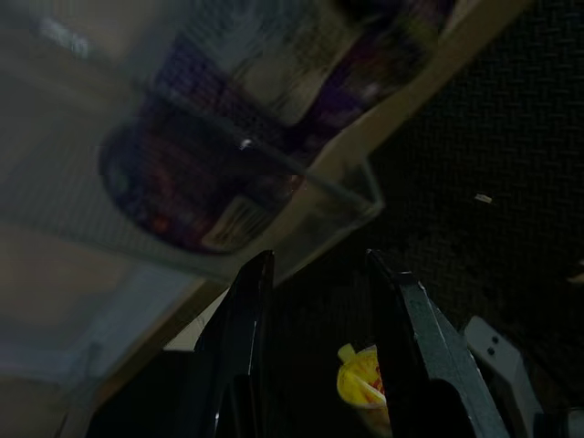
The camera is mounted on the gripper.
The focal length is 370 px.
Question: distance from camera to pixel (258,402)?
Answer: 7 cm

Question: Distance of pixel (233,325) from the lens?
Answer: 8 cm

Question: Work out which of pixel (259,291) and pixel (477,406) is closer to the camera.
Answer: pixel (477,406)

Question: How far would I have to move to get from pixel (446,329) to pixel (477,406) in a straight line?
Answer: 2 cm

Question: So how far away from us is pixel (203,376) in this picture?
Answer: 7 cm

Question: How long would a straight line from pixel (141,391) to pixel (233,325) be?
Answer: 2 cm

